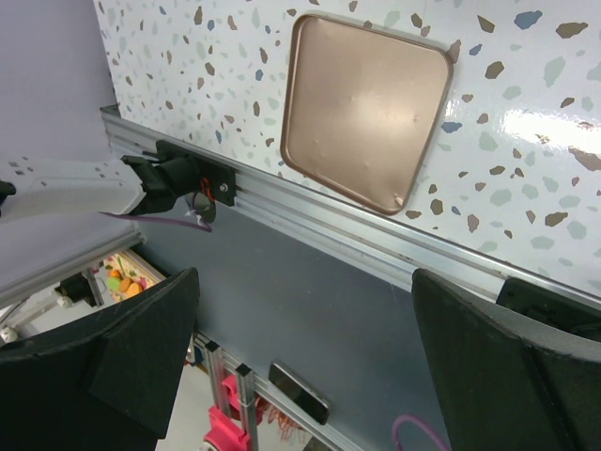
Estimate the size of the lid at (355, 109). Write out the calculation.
Real size: about 18.8 cm
Opposite edges: (332, 189), (379, 31)
Size in the image = sqrt((379 - 332)^2 + (189 - 31)^2) = 165 px
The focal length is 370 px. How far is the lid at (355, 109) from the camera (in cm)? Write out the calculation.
Distance = focal length * real size / size in the image = 370 * 18.8 / 165 = 42.2 cm
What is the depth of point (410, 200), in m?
0.424
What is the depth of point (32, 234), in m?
0.745
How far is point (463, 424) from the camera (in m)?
0.101
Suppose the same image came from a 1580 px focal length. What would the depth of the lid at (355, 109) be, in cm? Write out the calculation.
Distance = focal length * real size / size in the image = 1580 * 18.8 / 165 = 180.0 cm
